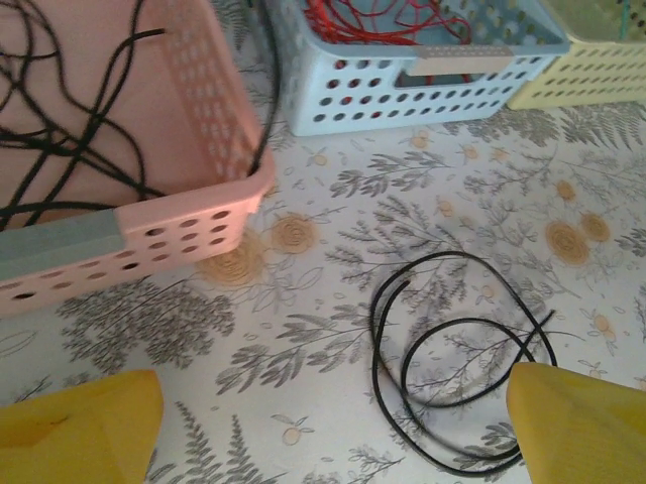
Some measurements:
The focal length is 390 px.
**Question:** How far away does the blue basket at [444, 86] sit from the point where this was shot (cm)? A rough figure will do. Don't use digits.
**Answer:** Twenty-eight centimetres.

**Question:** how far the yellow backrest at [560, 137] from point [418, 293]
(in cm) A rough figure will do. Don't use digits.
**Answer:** Yellow backrest not found.

